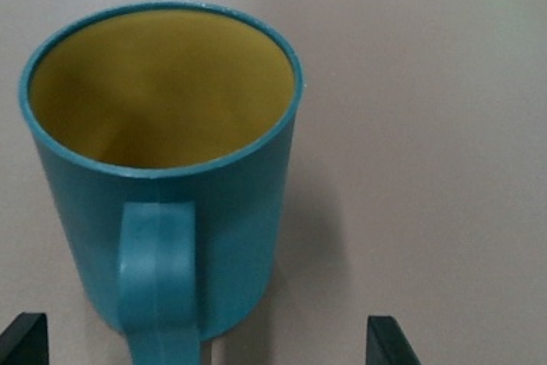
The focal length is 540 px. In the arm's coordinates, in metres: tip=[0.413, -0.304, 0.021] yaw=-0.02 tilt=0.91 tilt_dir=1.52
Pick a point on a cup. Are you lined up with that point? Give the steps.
Cup: pixel (163, 184)
Where the gripper would land if it went straight down: (209, 324)
Gap right in the image: about -0.010 m
Gap up in the image: about 0.005 m
Image right, in the arm's axes = (cos(yaw), sin(yaw)) = (cos(-0.02), sin(-0.02)) = (1.000, -0.020)
Image up, in the arm's axes = (-sin(yaw), cos(yaw)) = (0.020, 1.000)
Move = gap right * image right + gap up * image up = -0.010 * (1.000, -0.020) + 0.005 * (0.020, 1.000) = (-0.010, 0.005) m
New position = tip + move = (0.413, -0.304) + (-0.010, 0.005) = (0.403, -0.299) m
Distance to move = sqrt((-0.010)^2 + 0.005^2) = 0.011 m
Lined up (within 0.02 m)? 0.011 < 0.02, so yes
